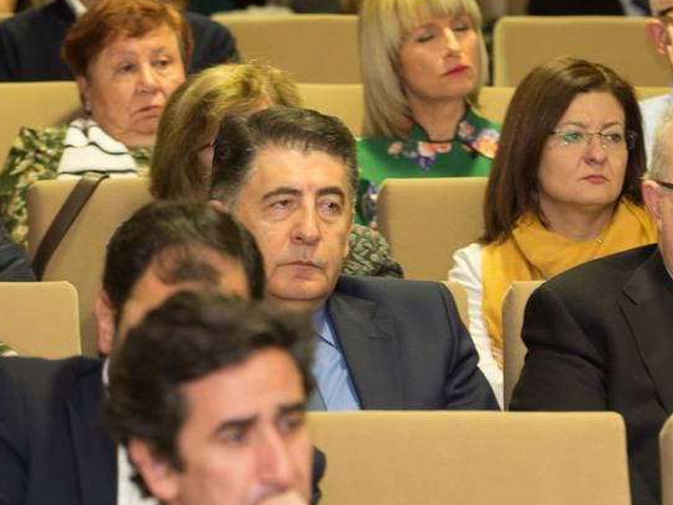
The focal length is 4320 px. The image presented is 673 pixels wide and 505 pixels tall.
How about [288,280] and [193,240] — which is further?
[288,280]

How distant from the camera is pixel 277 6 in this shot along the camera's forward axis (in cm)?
1519

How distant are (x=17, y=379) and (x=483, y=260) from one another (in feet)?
9.90

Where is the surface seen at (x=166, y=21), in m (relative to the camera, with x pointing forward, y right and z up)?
(10.21, -0.40, 0.55)

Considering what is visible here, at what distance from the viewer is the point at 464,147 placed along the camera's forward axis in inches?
394

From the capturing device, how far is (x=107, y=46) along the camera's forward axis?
10039 millimetres

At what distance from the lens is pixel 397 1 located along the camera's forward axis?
10.1m

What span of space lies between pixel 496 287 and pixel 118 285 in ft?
9.23

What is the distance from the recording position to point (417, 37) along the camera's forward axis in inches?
392

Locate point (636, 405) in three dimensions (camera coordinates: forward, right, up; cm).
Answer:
(709, 49, -25)

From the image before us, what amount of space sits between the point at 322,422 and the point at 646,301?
1.60 m

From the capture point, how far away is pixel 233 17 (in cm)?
1256

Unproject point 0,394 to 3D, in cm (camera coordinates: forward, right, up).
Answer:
(560, -43, -18)

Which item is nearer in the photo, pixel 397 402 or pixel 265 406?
pixel 265 406

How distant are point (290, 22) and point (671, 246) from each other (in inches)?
192

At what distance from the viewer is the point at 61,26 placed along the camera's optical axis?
1164cm

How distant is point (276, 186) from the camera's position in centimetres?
714

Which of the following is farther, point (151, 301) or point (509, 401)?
point (509, 401)

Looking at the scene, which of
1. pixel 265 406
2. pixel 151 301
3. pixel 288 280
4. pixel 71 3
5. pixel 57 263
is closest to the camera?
pixel 265 406

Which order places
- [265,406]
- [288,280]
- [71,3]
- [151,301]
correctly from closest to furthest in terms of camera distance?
1. [265,406]
2. [151,301]
3. [288,280]
4. [71,3]

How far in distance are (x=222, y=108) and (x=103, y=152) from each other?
148cm

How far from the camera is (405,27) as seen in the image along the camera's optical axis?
997 centimetres

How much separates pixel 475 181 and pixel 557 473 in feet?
10.4
